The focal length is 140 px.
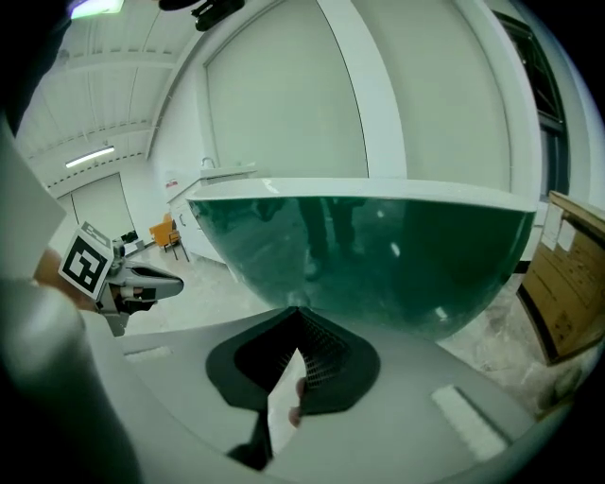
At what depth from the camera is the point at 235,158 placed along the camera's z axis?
1.262 metres

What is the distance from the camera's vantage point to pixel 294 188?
82.7cm

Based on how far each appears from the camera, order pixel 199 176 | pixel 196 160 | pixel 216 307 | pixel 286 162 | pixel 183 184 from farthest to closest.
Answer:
pixel 183 184 > pixel 196 160 > pixel 286 162 > pixel 216 307 > pixel 199 176

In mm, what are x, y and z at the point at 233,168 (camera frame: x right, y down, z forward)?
(-460, -480, 854)

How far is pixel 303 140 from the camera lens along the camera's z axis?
2.956 ft

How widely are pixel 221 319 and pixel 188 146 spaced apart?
6.759 ft

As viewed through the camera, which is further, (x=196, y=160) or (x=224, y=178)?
(x=196, y=160)

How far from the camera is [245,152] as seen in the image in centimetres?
117.8

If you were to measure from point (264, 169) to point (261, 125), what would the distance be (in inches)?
15.15

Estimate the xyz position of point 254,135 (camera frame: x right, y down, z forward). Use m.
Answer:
(-0.407, -0.912, 1.057)

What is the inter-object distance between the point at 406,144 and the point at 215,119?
1.849 metres

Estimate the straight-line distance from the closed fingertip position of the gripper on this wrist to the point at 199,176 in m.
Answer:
0.906

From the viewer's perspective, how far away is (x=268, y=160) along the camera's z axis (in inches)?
43.37

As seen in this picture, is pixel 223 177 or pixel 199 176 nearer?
pixel 199 176

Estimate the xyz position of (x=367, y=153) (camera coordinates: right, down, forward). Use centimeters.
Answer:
(34.7, -45.6, 65.0)

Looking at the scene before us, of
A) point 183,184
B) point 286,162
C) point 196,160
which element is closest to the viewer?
point 286,162

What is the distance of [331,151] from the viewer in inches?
33.62

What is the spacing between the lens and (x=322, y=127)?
80.3cm

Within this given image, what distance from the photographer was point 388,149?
587mm

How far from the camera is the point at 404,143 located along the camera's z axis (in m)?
0.536

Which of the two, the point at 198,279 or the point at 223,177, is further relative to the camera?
the point at 198,279

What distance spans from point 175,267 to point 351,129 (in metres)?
2.231

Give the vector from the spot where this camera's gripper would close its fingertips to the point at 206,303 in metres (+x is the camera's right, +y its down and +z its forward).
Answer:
(-0.611, 0.364, 0.683)

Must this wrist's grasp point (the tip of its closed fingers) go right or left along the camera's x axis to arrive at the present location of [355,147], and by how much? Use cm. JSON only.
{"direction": "right", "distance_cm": 34.6}

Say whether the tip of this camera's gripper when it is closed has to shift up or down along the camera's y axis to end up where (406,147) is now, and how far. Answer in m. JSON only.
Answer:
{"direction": "up", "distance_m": 0.581}

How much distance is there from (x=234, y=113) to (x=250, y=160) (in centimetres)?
52.4

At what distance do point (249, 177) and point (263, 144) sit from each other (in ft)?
1.117
